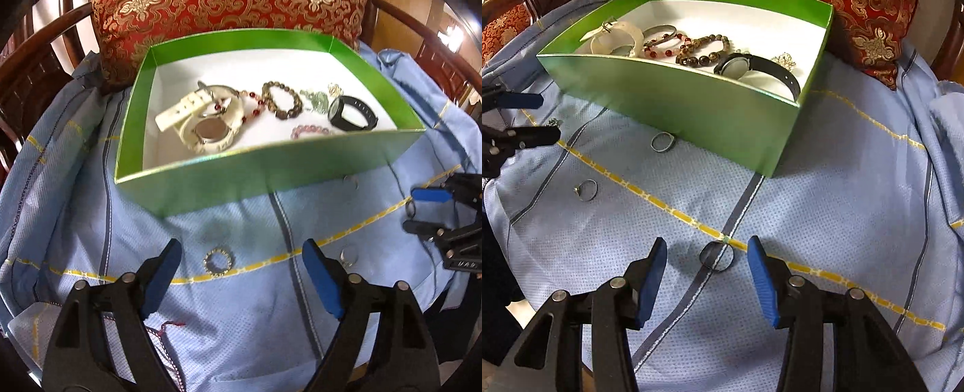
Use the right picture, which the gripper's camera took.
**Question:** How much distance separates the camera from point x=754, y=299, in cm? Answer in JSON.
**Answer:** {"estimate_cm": 11.4}

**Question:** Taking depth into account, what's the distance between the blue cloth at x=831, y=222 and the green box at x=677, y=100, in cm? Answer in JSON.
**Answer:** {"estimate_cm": 12.6}

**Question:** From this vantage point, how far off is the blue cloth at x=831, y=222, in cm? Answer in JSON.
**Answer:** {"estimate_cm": 12.9}

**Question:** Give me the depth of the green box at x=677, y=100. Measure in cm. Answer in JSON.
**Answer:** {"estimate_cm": 11.0}

